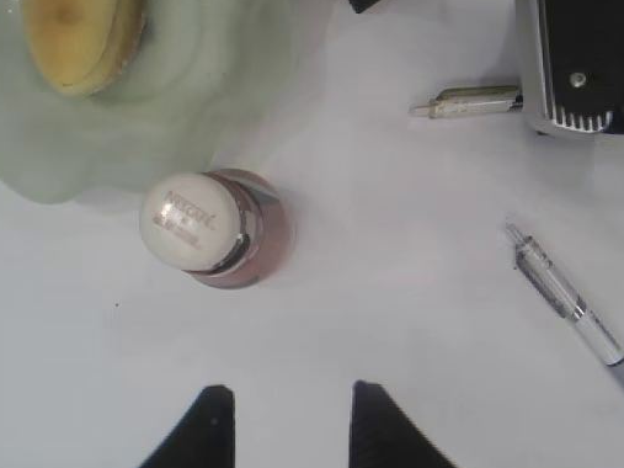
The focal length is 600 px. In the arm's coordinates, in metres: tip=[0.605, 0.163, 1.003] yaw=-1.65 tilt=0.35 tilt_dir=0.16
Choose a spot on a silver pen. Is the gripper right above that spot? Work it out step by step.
Silver pen: at (538, 267)
Going straight down, the gripper lands at: (319, 311)
Error right in the image ≈ 0.122 m
Error up in the image ≈ 0.027 m
Image right, in the arm's axes = (cos(yaw), sin(yaw)) = (cos(-1.65), sin(-1.65)) = (-0.079, -0.997)
Image up, in the arm's axes = (-sin(yaw), cos(yaw)) = (0.997, -0.079)
Move = error right × image right + error up × image up = 0.122 × (-0.079, -0.997) + 0.027 × (0.997, -0.079) = (0.017, -0.124) m
Goal = tip + move = (0.605, 0.163) + (0.017, -0.124) = (0.622, 0.039) m
Length of the move = √(0.017² + (-0.124)²) = 0.125 m
Lined up (within 0.02 m)? 0.125 ≥ 0.02, so no
